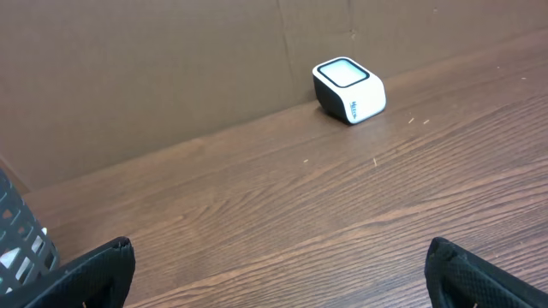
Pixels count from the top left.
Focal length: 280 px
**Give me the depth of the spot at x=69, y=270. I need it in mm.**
69 mm

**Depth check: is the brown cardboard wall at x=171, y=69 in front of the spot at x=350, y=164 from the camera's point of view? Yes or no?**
no

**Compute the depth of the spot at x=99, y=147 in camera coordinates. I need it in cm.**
61.0 cm

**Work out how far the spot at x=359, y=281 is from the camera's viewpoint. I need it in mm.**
256 mm

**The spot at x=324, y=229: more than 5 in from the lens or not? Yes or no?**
yes

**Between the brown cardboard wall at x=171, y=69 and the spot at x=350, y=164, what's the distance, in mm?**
402 mm

